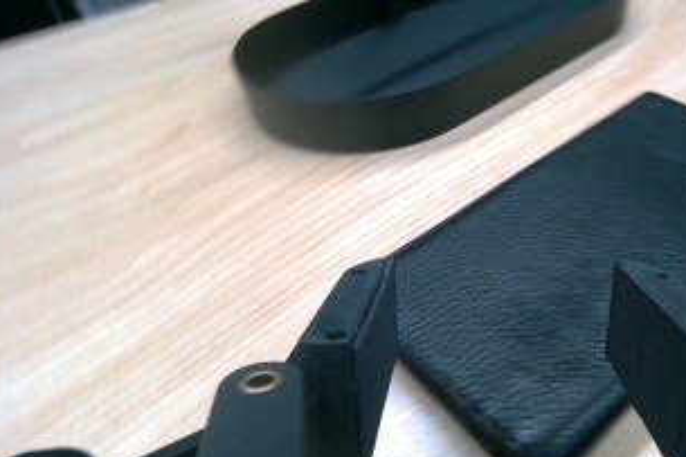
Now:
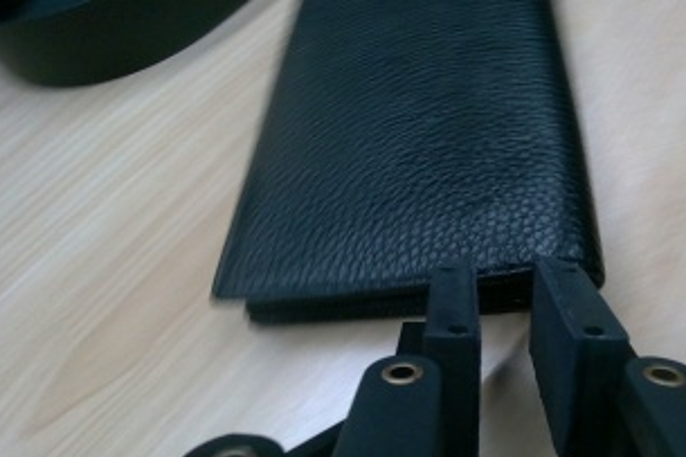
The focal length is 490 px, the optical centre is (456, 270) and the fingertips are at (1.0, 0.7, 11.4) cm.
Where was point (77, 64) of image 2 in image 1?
[321, 136]
